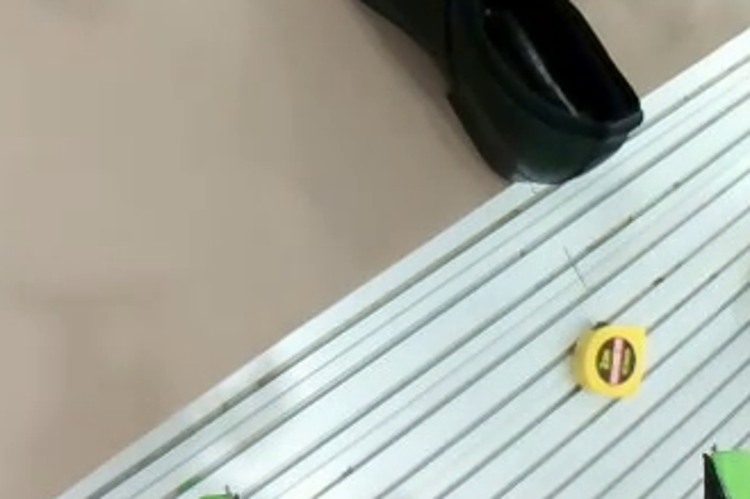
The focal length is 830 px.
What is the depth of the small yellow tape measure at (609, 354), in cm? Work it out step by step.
Real size ≈ 5.7 cm
Opposite edges: (609, 326), (609, 397)
Size in pixels = 397 − 326 = 71 px
Depth = focal length × real size / size in pixels = 830 × 5.7 / 71 = 66.6 cm
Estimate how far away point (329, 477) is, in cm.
58.5
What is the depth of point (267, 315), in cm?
43.4
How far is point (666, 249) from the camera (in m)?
0.709
